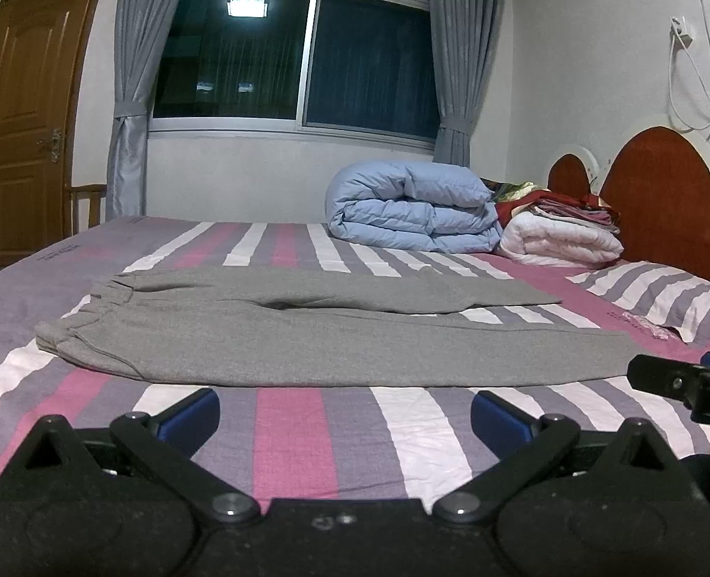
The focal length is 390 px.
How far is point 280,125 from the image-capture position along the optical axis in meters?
1.905

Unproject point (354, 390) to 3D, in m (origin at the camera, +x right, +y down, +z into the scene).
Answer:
(-0.001, 0.096, 0.358)

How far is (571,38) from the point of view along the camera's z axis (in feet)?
4.795

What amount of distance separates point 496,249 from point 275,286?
0.900 m

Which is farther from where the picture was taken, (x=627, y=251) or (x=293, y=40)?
(x=293, y=40)

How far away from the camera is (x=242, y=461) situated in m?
0.245

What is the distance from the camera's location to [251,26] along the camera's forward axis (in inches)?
67.92

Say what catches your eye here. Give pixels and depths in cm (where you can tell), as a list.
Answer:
- dark window (295, 54)
- chair (95, 211): 167.0 cm

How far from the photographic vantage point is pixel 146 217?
136.7 cm

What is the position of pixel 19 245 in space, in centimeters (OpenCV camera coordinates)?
(-189.8, -26.8, 156.6)

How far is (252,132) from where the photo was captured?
187.7 centimetres

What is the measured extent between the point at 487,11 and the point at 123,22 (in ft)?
6.803

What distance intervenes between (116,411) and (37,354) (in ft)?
0.599

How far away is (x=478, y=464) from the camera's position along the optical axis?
0.272 metres

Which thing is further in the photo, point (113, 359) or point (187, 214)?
point (187, 214)

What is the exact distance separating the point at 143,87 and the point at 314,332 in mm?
1796

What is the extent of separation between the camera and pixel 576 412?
336 millimetres

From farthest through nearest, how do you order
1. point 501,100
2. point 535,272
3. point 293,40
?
point 501,100 > point 293,40 > point 535,272
